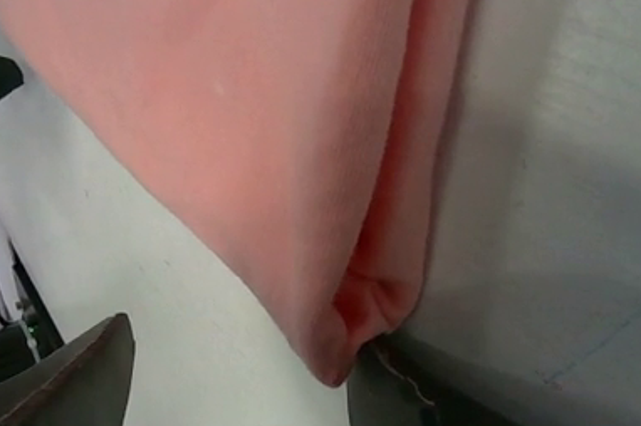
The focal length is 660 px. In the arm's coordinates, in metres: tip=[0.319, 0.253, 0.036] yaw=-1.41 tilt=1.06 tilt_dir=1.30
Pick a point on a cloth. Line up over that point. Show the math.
Cloth: pixel (242, 10)
Where the gripper would land: (319, 305)
Offset right in the picture ≈ -0.011 m
Offset up in the picture ≈ 0.068 m
Picture right, in the arm's axes = (cos(yaw), sin(yaw)) = (cos(-1.41), sin(-1.41)) = (0.160, -0.987)
Picture up, in the arm's axes = (-sin(yaw), cos(yaw)) = (0.987, 0.160)
Move = offset right × picture right + offset up × picture up = -0.011 × (0.160, -0.987) + 0.068 × (0.987, 0.160) = (0.065, 0.022) m
Goal = tip + move = (0.319, 0.253) + (0.065, 0.022) = (0.384, 0.275) m
Length of the move = √(0.065² + 0.022²) = 0.069 m
Lined up before moving (within 0.02 m)? 0.069 ≥ 0.02, so no
